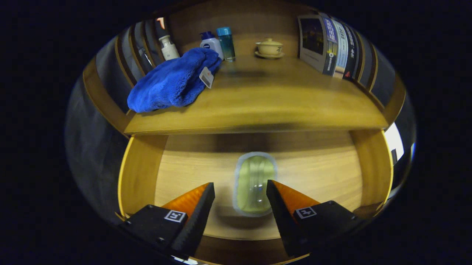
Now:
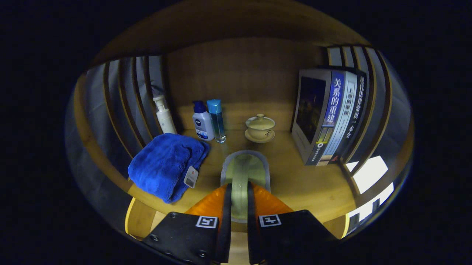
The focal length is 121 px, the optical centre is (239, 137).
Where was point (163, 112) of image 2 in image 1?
[169, 46]
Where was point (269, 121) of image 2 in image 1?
[278, 42]
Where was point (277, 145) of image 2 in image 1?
[289, 63]
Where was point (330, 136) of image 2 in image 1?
[337, 49]
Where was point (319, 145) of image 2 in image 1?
[330, 54]
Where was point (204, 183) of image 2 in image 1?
[221, 86]
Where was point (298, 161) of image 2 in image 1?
[314, 71]
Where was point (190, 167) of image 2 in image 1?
[205, 67]
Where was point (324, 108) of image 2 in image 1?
[324, 29]
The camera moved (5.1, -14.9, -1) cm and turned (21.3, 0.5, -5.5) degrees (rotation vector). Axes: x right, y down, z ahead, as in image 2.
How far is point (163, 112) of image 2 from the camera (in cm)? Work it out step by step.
Match in image 1: (169, 46)
Lens distortion: too large to triangulate
Depth ≈ 31.0 cm
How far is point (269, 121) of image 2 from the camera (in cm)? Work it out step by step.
Match in image 1: (278, 42)
Lens distortion: too large to triangulate
Depth ≈ 33.5 cm
